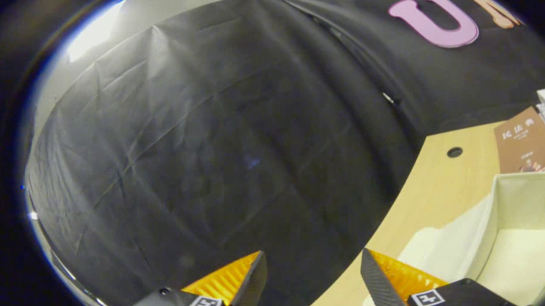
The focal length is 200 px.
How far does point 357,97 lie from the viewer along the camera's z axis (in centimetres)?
73.2

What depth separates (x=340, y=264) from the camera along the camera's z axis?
608mm

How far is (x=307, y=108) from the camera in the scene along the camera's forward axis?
713mm

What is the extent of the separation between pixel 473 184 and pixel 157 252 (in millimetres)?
1001

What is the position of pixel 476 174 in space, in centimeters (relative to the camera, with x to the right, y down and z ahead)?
(49.9, 3.9, 28.4)

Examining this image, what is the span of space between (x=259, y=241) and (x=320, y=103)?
24.30 inches

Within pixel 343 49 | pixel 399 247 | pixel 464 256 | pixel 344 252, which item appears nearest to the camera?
pixel 464 256

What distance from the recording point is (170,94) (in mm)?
671

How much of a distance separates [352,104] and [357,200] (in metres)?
0.450

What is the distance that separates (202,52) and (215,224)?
0.792 m

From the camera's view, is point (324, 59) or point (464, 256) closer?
point (464, 256)

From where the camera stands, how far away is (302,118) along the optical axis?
2.311 feet

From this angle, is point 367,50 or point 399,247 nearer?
point 399,247

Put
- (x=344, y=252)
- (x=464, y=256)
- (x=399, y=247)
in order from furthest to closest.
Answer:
(x=344, y=252) → (x=399, y=247) → (x=464, y=256)

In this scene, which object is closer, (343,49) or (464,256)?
(464,256)

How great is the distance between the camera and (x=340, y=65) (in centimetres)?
73.6

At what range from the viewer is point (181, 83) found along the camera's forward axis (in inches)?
26.85

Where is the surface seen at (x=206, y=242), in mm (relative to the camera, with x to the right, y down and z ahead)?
(-238, 325, 566)

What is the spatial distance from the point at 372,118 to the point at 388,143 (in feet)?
0.454

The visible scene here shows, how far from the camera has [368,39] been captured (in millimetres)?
659

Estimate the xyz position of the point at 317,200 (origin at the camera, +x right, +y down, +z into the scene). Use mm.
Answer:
(154, 193, 653)

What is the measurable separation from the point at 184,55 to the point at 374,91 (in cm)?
85.6

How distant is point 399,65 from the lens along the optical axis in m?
0.634
